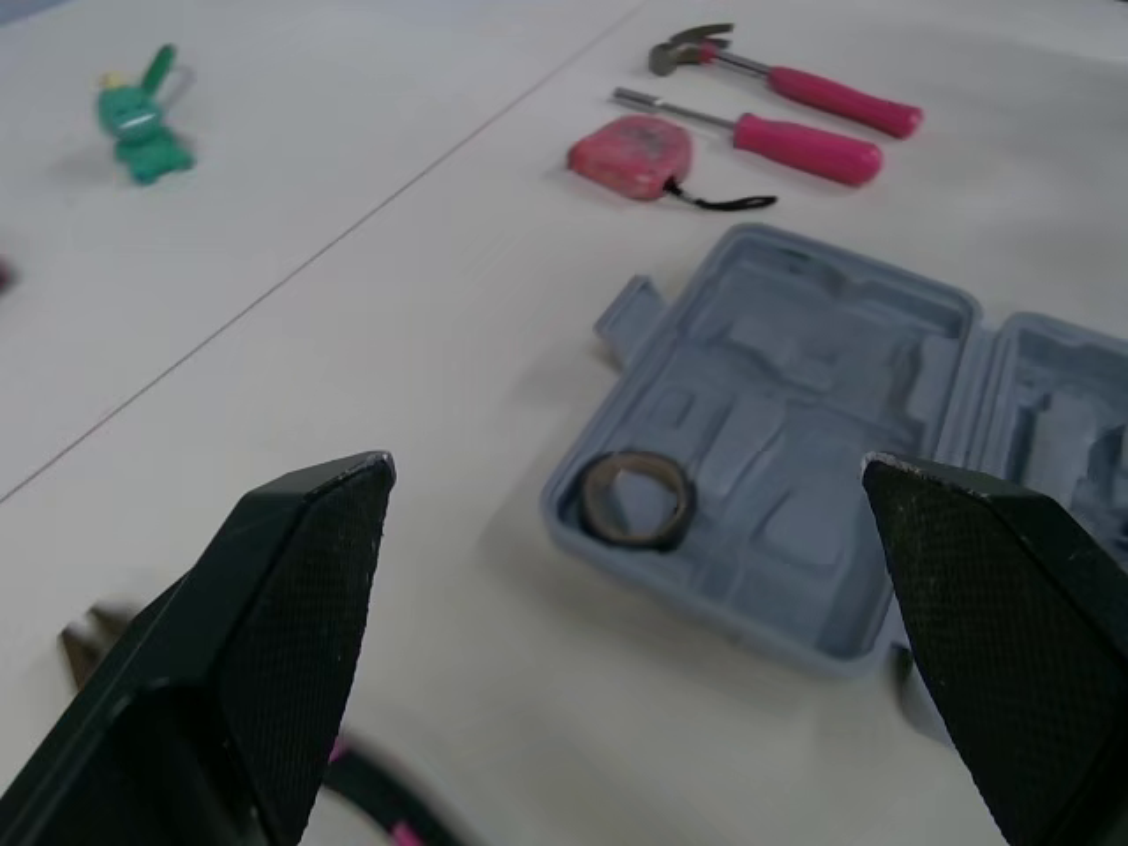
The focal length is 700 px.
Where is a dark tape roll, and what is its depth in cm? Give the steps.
Pixel: (601, 471)
Endpoints: (578, 501), (695, 501)
Span in the image = 695 - 578 = 117 px
True span ≈ 4.1 cm
Distance = focal length * true span / span in the image = 700 * 4.1 / 117 = 24.5 cm
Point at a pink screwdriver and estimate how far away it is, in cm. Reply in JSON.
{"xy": [836, 157], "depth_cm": 38.5}
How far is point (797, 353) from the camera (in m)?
0.303
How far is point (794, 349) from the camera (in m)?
0.304
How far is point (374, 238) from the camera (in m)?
0.363
